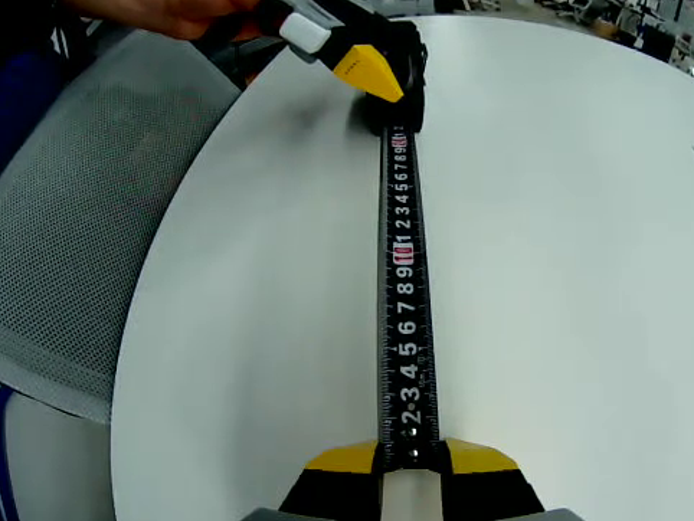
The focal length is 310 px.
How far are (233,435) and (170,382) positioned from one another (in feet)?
0.211

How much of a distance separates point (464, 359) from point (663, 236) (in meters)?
0.183

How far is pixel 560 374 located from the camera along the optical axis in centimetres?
11.5

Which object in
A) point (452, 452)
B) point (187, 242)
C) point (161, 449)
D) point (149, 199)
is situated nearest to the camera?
point (452, 452)

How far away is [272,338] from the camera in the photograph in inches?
6.51

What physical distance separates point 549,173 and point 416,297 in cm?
14.6

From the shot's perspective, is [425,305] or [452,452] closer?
[452,452]

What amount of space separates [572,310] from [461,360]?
6.9cm

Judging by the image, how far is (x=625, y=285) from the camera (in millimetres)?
125

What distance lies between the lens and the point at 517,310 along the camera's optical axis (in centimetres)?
13.8

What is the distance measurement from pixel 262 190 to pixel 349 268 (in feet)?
0.359

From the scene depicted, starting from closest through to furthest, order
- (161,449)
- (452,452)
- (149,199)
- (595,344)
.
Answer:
1. (452,452)
2. (595,344)
3. (161,449)
4. (149,199)

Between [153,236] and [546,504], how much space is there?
379 mm

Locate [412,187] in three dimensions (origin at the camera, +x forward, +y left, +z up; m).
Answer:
(0.175, -0.038, 0.044)

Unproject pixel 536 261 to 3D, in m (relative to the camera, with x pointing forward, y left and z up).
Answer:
(0.149, -0.106, 0.002)

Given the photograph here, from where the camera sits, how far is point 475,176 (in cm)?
19.1

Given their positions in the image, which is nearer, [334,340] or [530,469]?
[530,469]

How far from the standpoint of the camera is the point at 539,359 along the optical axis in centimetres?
12.2

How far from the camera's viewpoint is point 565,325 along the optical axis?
12.6 cm

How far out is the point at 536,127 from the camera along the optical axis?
0.210 meters

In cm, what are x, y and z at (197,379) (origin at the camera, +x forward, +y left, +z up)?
(16.5, 9.6, -6.9)

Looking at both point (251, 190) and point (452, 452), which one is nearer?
point (452, 452)

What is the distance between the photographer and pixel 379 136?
0.233 meters
